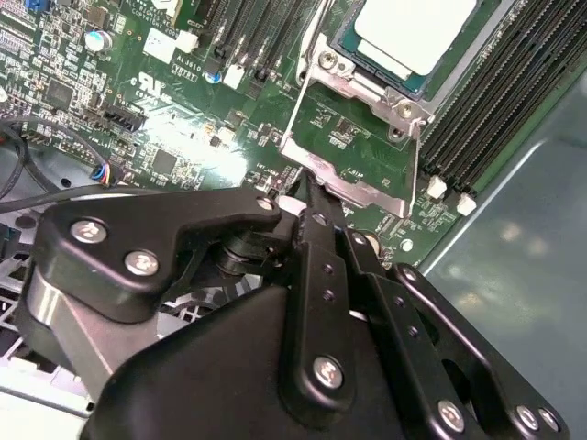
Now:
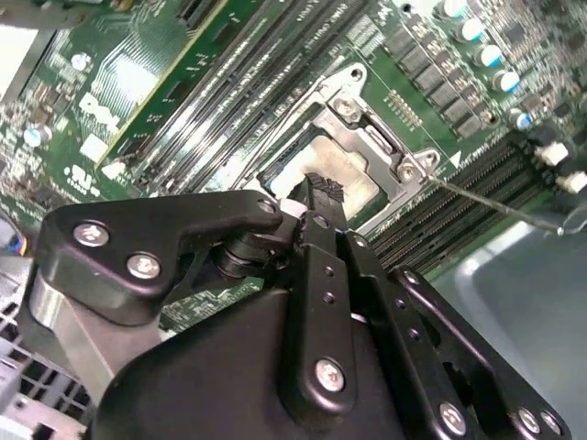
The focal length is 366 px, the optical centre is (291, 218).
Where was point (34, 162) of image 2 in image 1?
[99, 81]
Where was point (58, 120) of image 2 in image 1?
[115, 21]
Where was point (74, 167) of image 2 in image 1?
[141, 75]
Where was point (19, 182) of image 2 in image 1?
[88, 109]
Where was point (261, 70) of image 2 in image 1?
out of view
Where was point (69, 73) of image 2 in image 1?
out of view
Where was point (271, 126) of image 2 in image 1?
out of view
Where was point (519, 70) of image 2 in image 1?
out of view
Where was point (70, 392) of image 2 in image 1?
hidden
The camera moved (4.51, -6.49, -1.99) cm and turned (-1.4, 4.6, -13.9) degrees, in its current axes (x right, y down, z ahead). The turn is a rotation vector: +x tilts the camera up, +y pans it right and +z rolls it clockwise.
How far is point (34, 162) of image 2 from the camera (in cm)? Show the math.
Match in image 1: (99, 81)
Lens distortion: small
Corrected for the turn = (99, 81) rotated by (1.4, -4.6, 13.9) degrees = (100, 16)
Parallax in y = 16 − 162 = -146 px
Pixels from centre = 16 − 218 = -202 px
Depth = (focal length × move down − pixels from centre × move ahead) / parallax = (366 × (-6.49) − (-202) × (-1.99)) / (-146) = (-2375.34 − 401.98) / (-146) = -2777.32 / (-146) = 19.0 cm
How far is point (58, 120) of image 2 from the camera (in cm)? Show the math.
Match in image 1: (115, 21)
Lens distortion: small
Corrected for the turn = (115, 21) rotated by (1.4, -4.6, 13.9) degrees = (132, -41)
Parallax in y = -41 − 120 = -161 px
Pixels from centre = -41 − 218 = -259 px
Depth = (focal length × move down − pixels from centre × move ahead) / parallax = (366 × (-6.49) − (-259) × (-1.99)) / (-161) = (-2375.34 − 515.41) / (-161) = -2890.75 / (-161) = 18.0 cm
